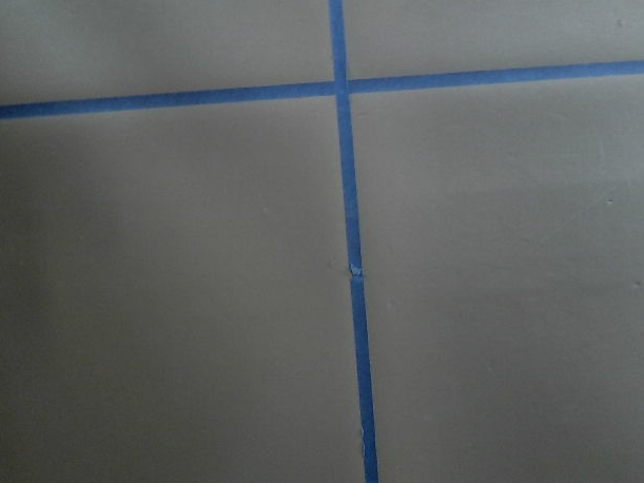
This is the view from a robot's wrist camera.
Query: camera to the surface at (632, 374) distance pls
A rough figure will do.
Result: ~36cm.
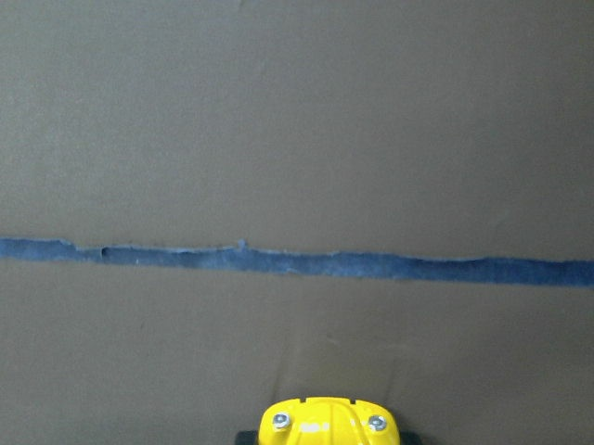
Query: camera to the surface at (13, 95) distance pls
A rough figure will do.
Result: ~18cm.
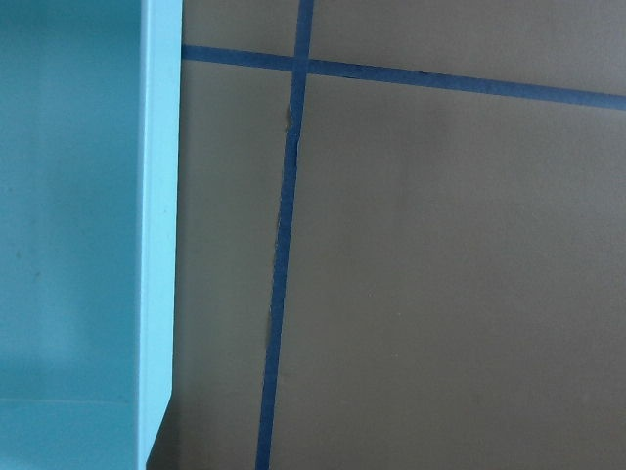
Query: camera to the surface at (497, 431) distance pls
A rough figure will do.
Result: ~36cm.
